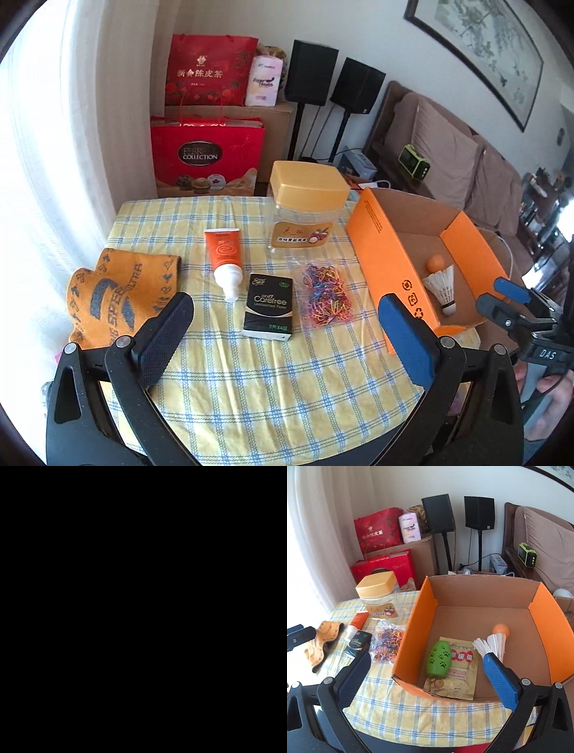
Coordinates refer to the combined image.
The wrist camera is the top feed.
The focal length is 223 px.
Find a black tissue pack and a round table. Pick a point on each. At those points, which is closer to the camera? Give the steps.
Black tissue pack: at (269, 307), depth ≈ 23.1 cm
Round table: at (251, 380), depth ≈ 19.1 cm
Depths: 19.1 < 23.1
Answer: round table
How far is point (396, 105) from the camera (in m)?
0.885
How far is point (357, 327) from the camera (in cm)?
26.1
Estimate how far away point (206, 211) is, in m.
0.348
